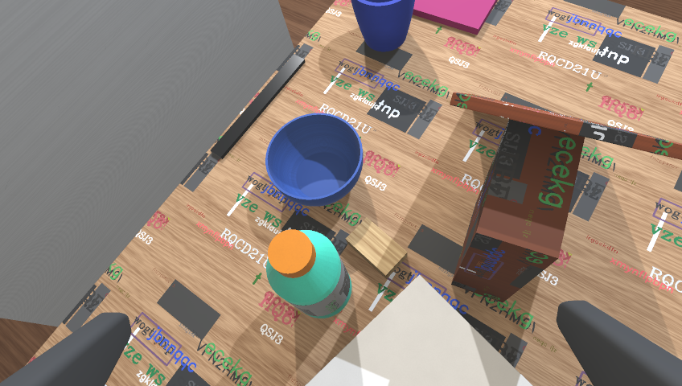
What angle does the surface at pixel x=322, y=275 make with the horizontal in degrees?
59 degrees
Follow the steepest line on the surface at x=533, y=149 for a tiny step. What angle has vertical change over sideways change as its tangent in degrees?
0 degrees
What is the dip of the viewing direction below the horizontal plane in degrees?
65 degrees
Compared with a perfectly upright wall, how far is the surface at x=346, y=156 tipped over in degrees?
43 degrees
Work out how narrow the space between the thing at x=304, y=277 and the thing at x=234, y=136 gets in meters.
0.154 m
